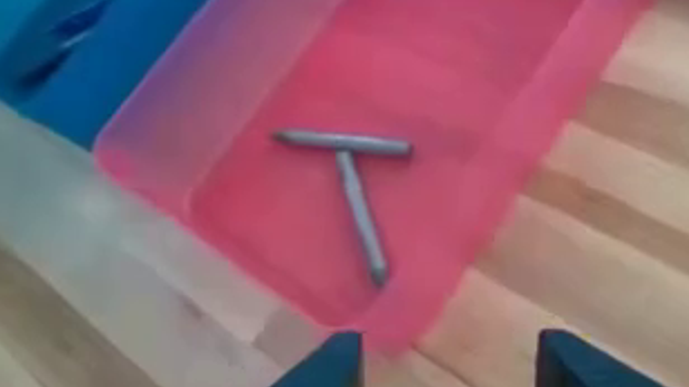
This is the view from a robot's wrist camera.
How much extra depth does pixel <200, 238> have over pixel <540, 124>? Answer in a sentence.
Along the optical axis, pixel <200, 238> is offset behind pixel <540, 124> by 8.3 centimetres.
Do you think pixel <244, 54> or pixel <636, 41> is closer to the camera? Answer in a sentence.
Out of pixel <244, 54> and pixel <636, 41>, closest to the camera is pixel <636, 41>.
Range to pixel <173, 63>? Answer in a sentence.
The z-distance from the camera to pixel <173, 63> is 38.5 centimetres.
